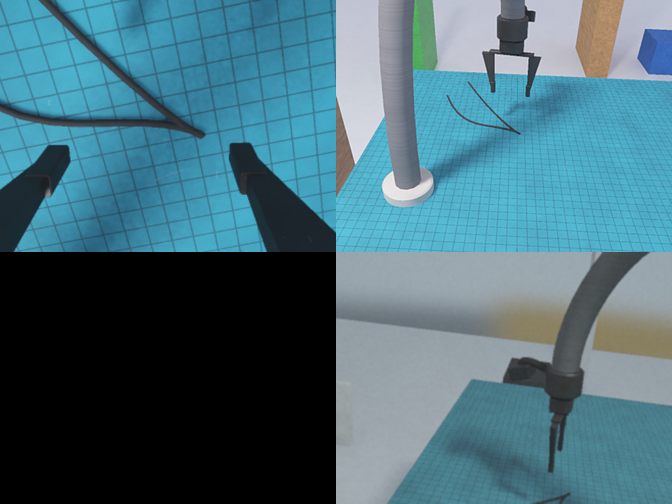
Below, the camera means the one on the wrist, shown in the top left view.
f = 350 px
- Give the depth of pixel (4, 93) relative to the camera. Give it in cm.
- 23.3 cm.
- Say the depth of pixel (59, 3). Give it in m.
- 0.209 m.
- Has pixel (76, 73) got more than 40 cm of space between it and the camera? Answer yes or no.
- No.
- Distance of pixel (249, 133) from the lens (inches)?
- 9.7 in.
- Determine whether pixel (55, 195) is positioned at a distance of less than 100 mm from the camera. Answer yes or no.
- No.
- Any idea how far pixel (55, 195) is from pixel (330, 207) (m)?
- 0.204 m.
